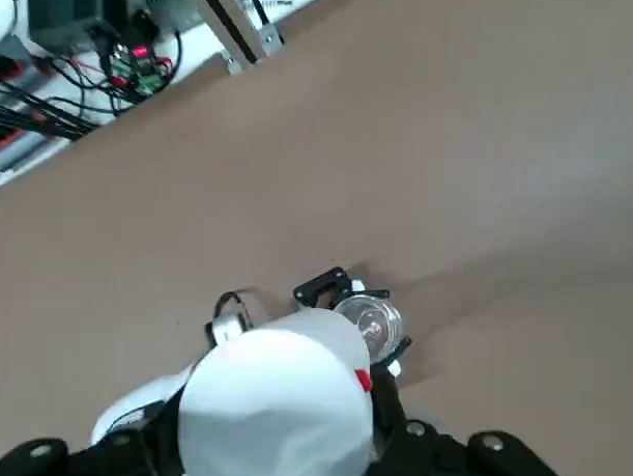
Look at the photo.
(1) Of the spot at 546,11 and the white lid at 275,407, which one is farther from the camera?
[A] the white lid at 275,407 [B] the spot at 546,11
Solution: B
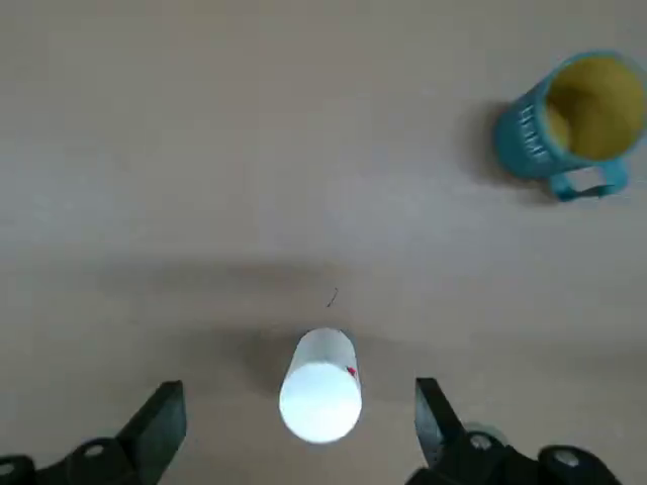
(2) Of the tall white plastic-looking lid at 320,402 and the spot at 460,160, which one is farther from the camera?
[A] the spot at 460,160 [B] the tall white plastic-looking lid at 320,402
Solution: A
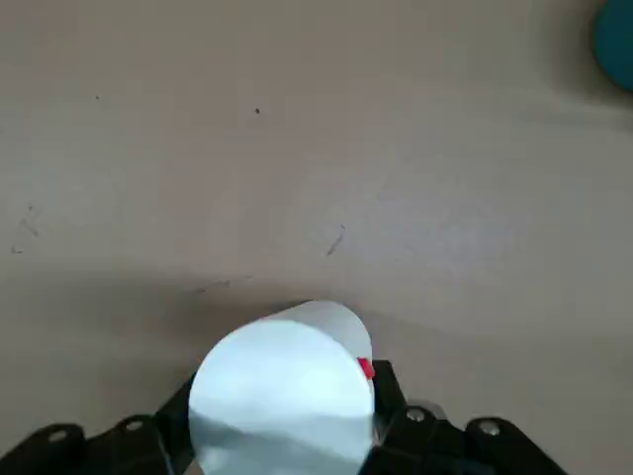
(3) Of the spot at 101,131 and the lid at 285,395, which one is farther from the camera?
[A] the lid at 285,395 [B] the spot at 101,131
Solution: B
